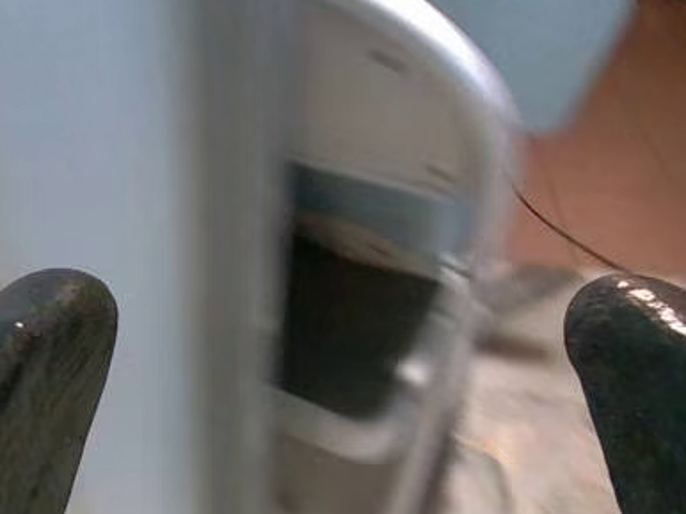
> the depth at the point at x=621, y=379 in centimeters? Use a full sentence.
In camera coordinates, the point at x=621, y=379 has a depth of 9.0 cm.
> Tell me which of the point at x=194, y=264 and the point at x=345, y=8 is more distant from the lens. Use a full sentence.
Between the point at x=345, y=8 and the point at x=194, y=264, the one that lies farther from the camera is the point at x=345, y=8.
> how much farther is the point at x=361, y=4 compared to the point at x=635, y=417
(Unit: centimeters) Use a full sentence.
The point at x=361, y=4 is farther from the camera than the point at x=635, y=417 by 22.2 cm.
